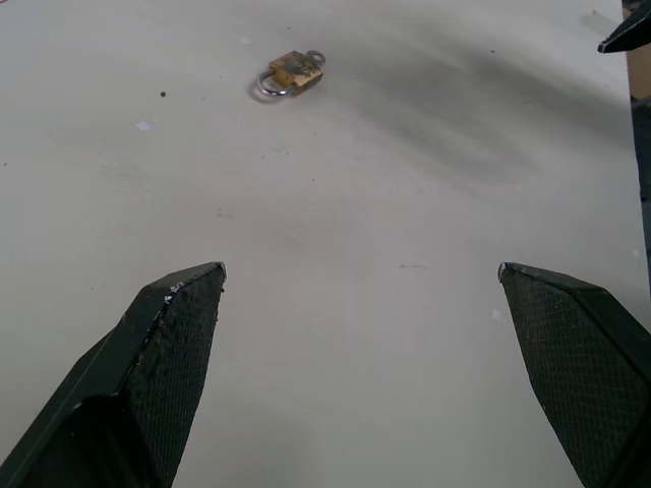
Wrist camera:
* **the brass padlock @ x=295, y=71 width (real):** 2 cm.
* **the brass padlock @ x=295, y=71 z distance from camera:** 22 cm.
